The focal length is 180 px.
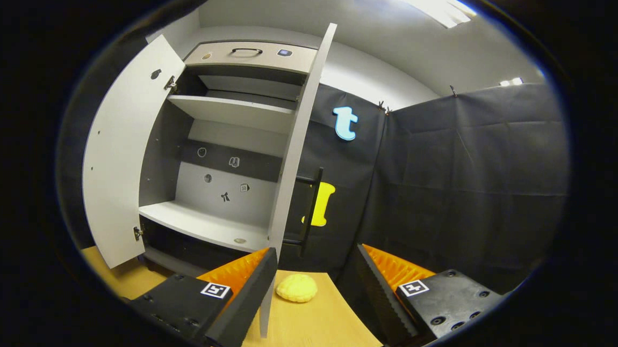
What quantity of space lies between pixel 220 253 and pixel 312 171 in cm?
74.5

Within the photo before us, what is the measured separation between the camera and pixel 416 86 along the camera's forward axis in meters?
1.76

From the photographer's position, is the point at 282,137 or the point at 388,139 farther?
the point at 388,139

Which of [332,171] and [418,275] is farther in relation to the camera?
[332,171]

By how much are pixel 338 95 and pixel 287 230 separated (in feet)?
3.75

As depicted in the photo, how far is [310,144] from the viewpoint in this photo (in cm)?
107.2

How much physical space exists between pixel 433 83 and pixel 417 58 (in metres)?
0.67

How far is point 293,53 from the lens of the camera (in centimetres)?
45.0

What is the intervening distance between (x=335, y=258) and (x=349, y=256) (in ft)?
0.38

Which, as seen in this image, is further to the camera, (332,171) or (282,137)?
(332,171)

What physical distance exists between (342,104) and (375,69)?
39.24 inches

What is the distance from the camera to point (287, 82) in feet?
1.78

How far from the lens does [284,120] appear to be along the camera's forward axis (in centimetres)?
55.0

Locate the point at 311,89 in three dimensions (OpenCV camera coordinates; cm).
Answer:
(0.3, -12.1, 19.5)

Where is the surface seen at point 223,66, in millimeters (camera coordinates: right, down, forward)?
(-291, -406, 419)

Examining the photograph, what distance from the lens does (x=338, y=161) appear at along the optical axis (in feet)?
3.69

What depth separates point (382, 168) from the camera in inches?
44.90

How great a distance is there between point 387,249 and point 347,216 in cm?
38.7

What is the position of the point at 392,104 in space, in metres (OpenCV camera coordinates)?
(0.767, -0.728, 1.347)

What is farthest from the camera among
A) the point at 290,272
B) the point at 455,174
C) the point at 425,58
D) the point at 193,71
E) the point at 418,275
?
the point at 425,58

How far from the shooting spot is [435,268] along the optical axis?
540 mm

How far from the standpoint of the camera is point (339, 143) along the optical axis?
113.3cm

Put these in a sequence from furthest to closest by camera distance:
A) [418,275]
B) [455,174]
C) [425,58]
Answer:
[425,58], [455,174], [418,275]
